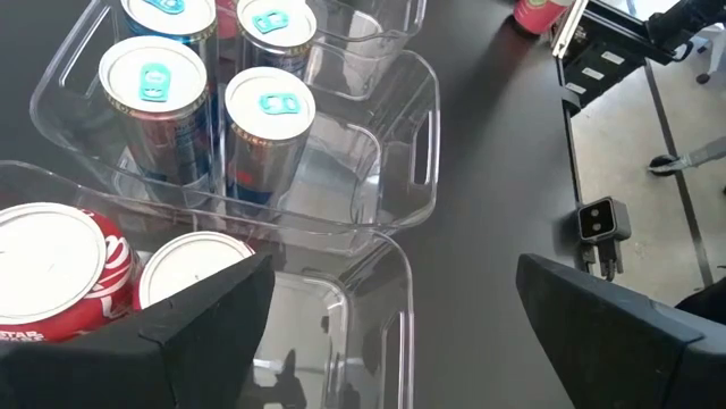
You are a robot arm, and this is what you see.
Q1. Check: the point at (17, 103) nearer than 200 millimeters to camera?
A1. Nope

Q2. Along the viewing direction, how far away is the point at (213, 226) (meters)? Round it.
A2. Maybe 0.29 meters.

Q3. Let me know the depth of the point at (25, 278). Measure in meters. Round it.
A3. Close to 0.15 meters.

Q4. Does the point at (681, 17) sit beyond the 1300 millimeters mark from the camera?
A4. Nope

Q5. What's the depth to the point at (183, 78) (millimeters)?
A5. 200 millimeters or so.

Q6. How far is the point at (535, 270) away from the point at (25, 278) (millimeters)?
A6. It's about 199 millimeters.

